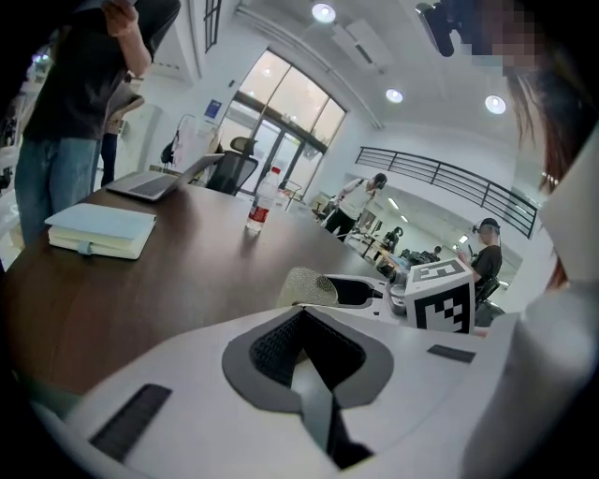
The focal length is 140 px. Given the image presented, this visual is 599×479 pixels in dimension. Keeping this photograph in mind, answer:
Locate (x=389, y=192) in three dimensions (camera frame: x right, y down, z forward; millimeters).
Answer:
(3065, -1572, 4355)

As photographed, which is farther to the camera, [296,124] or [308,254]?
[296,124]

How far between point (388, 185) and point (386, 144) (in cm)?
165.5

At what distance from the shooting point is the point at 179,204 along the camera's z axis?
37.8 cm

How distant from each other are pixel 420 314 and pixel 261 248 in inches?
15.18

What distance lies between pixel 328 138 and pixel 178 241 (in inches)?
218.41

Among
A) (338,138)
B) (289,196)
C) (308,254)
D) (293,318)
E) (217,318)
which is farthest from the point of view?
(338,138)

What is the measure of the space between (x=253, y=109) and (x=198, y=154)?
1.94m

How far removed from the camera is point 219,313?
18.1cm

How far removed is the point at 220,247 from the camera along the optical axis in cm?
31.7

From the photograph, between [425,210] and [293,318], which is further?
[425,210]

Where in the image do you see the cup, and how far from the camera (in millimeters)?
(300, 286), 189 millimeters

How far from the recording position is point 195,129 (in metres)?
2.18

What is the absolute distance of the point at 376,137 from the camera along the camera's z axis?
4.37 m

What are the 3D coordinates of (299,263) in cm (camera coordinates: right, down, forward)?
(-0.8, 8.1, 43.2)

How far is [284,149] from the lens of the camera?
13.073 ft

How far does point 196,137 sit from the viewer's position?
7.502ft

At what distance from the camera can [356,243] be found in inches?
173.68
